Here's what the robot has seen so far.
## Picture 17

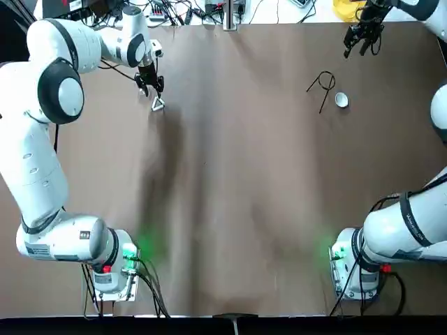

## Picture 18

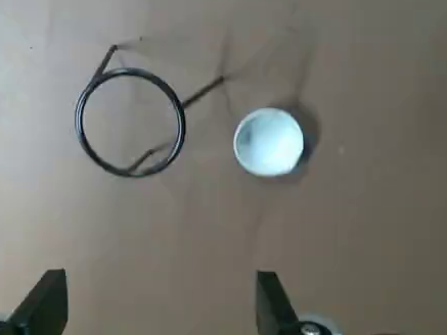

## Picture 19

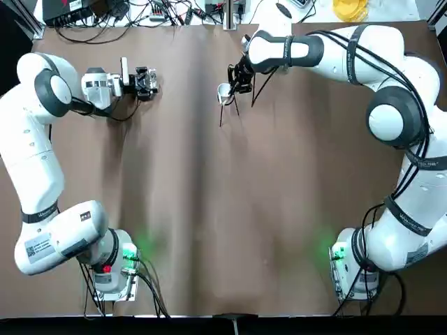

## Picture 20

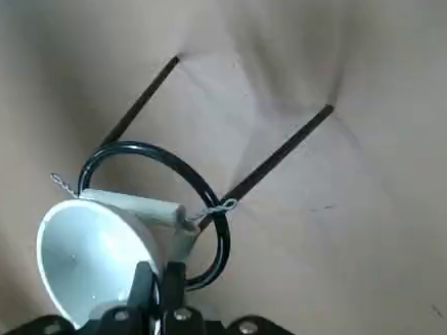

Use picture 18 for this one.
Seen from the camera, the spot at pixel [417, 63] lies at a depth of 37.3cm.
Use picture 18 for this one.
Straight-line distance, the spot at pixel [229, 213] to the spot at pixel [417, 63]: 23.2cm.
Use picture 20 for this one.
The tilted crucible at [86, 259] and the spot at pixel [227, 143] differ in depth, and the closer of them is the tilted crucible at [86, 259].
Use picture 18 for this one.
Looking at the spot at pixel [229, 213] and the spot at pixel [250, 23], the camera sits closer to the spot at pixel [250, 23].
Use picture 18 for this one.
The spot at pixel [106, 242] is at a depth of 45.1cm.
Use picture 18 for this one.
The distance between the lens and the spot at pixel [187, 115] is 39.7cm.
